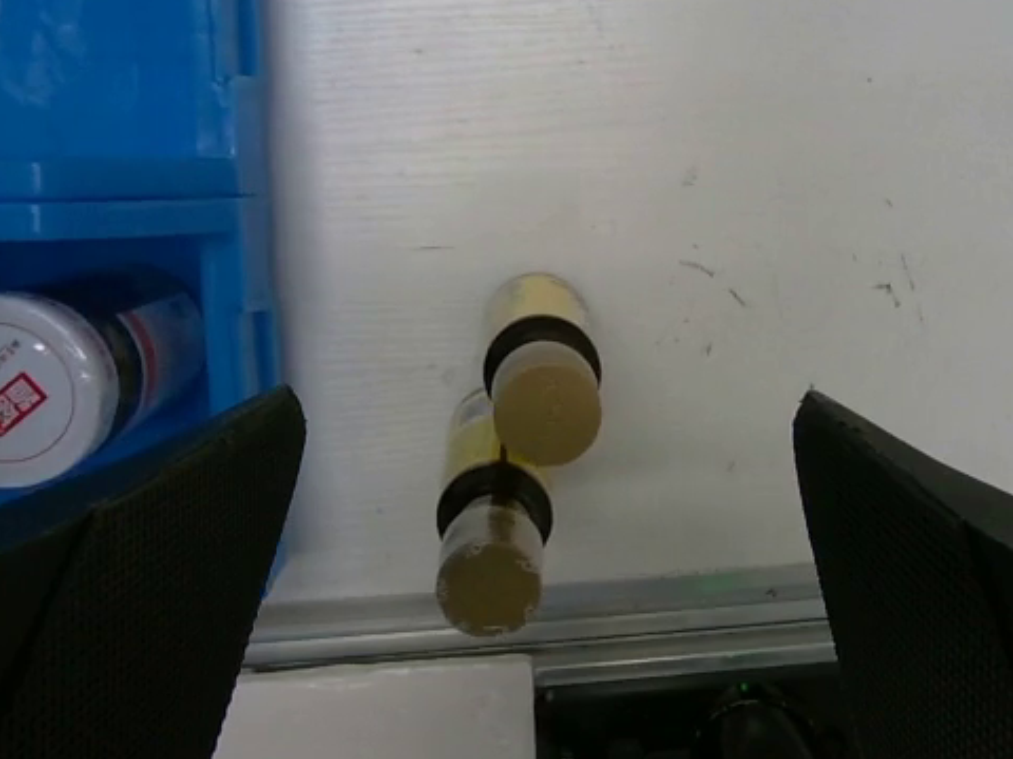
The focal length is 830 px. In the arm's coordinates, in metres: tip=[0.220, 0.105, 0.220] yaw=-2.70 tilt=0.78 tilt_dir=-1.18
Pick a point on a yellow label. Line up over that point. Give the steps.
Yellow label: pixel (534, 296)
Spot straight below the gripper: (543, 353)
Error right in the picture ~ -0.002 m
Error up in the picture ~ 0.008 m
Picture right, in the arm's axes = (cos(yaw), sin(yaw)) = (cos(-2.70), sin(-2.70)) = (-0.904, -0.427)
Picture up, in the arm's axes = (-sin(yaw), cos(yaw)) = (0.427, -0.904)
Move = error right * picture right + error up * picture up = -0.002 * (-0.904, -0.427) + 0.008 * (0.427, -0.904) = (0.005, -0.006) m
New position = tip + move = (0.220, 0.105) + (0.005, -0.006) = (0.225, 0.099) m
Distance to move = sqrt(0.005**2 + (-0.006)**2) = 0.008 m
Lined up to begin with (within 0.02 m)? 0.008 < 0.02, so yes
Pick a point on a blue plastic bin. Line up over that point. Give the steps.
Blue plastic bin: pixel (85, 43)
Spot straight below the gripper: (543, 353)
Error right in the picture ~ -0.182 m
Error up in the picture ~ 0.104 m
Picture right, in the arm's axes = (cos(yaw), sin(yaw)) = (cos(-2.70), sin(-2.70)) = (-0.904, -0.427)
Picture up, in the arm's axes = (-sin(yaw), cos(yaw)) = (0.427, -0.904)
Move = error right * picture right + error up * picture up = -0.182 * (-0.904, -0.427) + 0.104 * (0.427, -0.904) = (0.209, -0.016) m
New position = tip + move = (0.220, 0.105) + (0.209, -0.016) = (0.429, 0.089) m
Distance to move = sqrt(0.209**2 + (-0.016)**2) = 0.210 m
Lined up to begin with (within 0.02 m)? 0.210 >= 0.02, so no
